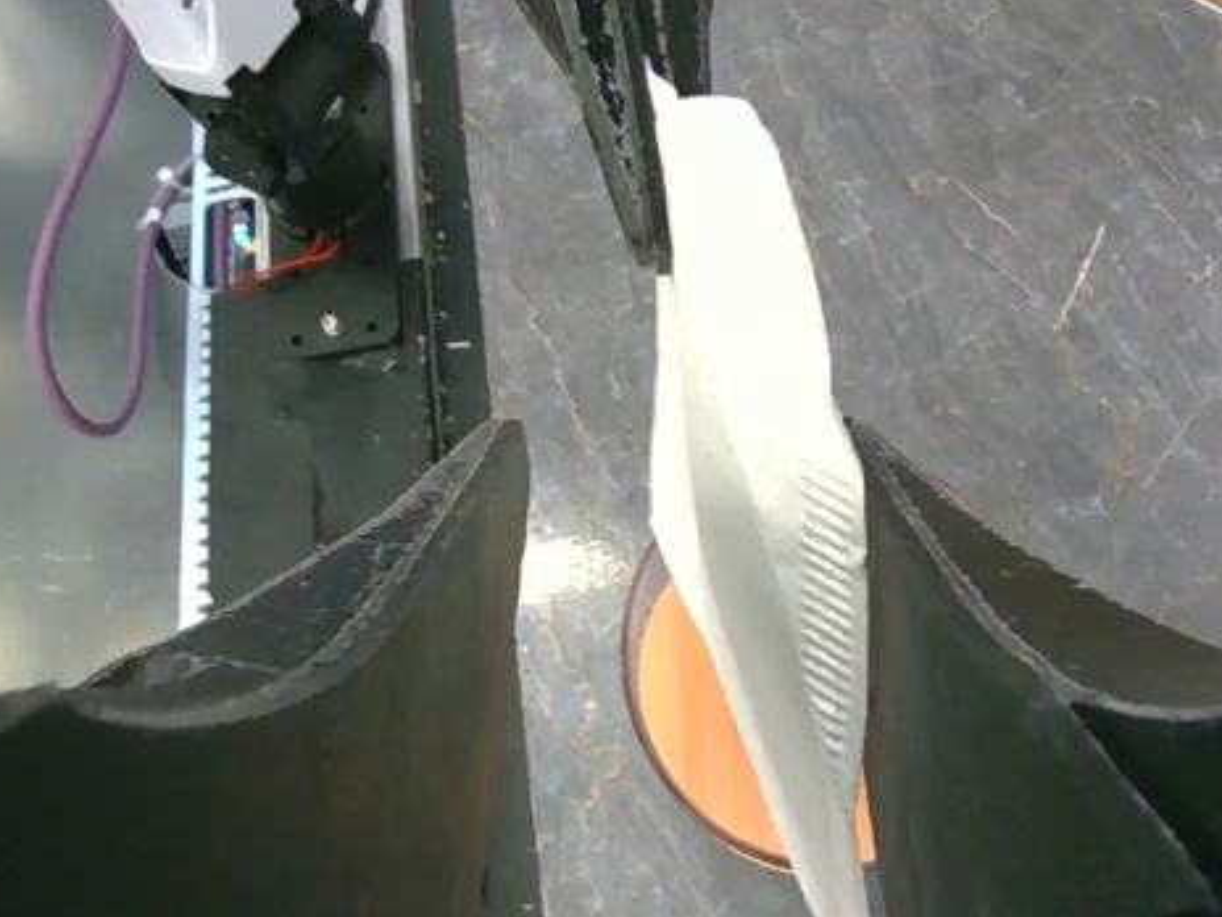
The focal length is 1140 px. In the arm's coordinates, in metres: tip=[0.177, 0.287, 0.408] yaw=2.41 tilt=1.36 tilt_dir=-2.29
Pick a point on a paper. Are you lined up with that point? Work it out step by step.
Paper: pixel (754, 462)
Going straight down, the gripper lands at: (720, 714)
Error right in the picture: about 0.009 m
Error up in the picture: about -0.009 m, ignoring height (the point only appears above the landing spot because of the viewpoint)
Picture right, in the arm's axes = (cos(yaw), sin(yaw)) = (cos(2.41), sin(2.41)) = (-0.744, 0.668)
Picture up, in the arm's axes = (-sin(yaw), cos(yaw)) = (-0.668, -0.744)
Move = error right * picture right + error up * picture up = 0.009 * (-0.744, 0.668) + (-0.009) * (-0.668, -0.744) = (-0.001, 0.013) m
Goal = tip + move = (0.177, 0.287) + (-0.001, 0.013) = (0.176, 0.300) m
Distance to move = sqrt((-0.001)^2 + 0.013^2) = 0.013 m
Lined up (within 0.02 m)? 0.013 < 0.02, so yes
